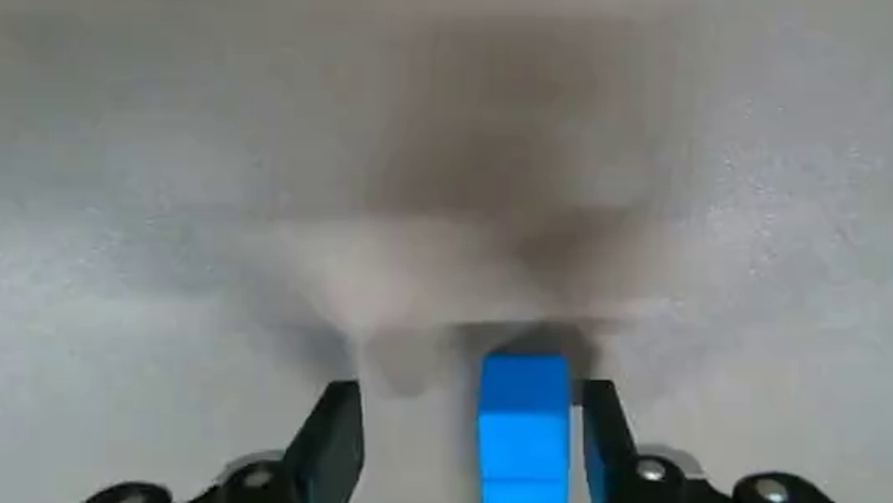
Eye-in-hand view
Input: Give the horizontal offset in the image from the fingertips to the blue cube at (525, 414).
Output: The off-center distance of the blue cube at (525, 414) from the gripper centerline is 0.011 m to the right.
